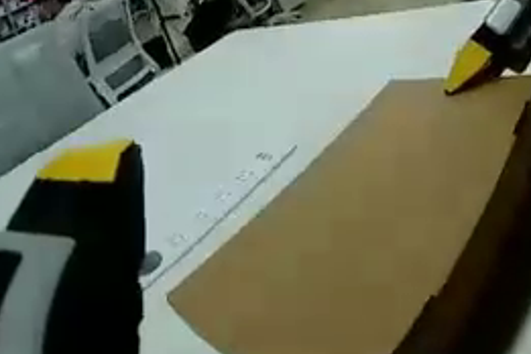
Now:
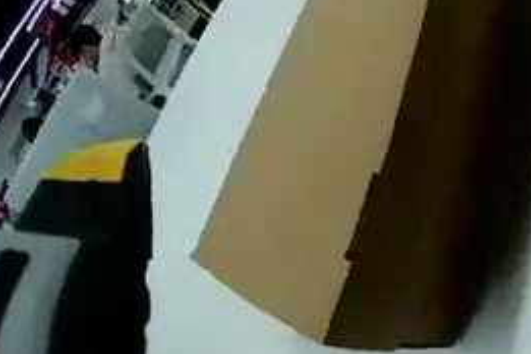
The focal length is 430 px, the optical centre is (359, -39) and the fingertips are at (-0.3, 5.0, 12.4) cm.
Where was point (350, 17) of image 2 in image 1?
[416, 159]
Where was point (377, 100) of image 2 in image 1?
[436, 240]
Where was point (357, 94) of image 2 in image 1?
[418, 229]
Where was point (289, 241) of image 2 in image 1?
[319, 330]
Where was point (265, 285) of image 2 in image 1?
out of view
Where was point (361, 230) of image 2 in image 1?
[408, 337]
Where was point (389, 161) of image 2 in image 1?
[443, 290]
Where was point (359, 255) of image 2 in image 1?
out of view
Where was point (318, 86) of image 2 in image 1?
[369, 205]
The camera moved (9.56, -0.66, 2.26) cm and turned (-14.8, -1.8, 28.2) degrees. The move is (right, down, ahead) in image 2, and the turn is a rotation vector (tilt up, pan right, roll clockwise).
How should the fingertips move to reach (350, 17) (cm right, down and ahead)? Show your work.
Match in image 1: (416, 159)
Lens distortion: too large to triangulate
Depth by eye ≈ 28.2 cm
Right of the camera = (x - centre x) · depth / focal length = (350 - 359) · 28.2 / 430 = -0.6 cm
Down from the camera = (y - centre y) · depth / focal length = (17 - (-39)) · 28.2 / 430 = 3.7 cm
Offset = (right, down, depth) - fingertips = (-0.6, 3.7, 28.2) - (-0.3, 5.0, 12.4) = (-0.3, -1.3, 15.8) cm
Would the fingertips close on that exact spot? no
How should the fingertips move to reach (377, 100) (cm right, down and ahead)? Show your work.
Match in image 1: (436, 240)
Lens distortion: too large to triangulate
Depth by eye ≈ 20.1 cm
Right of the camera ≈ 0.9 cm
Down from the camera ≈ 6.8 cm
Offset = (right, down, depth) - fingertips = (0.9, 6.8, 20.1) - (-0.3, 5.0, 12.4) = (1.2, 1.8, 7.7) cm
Would the fingertips close on that exact spot? no
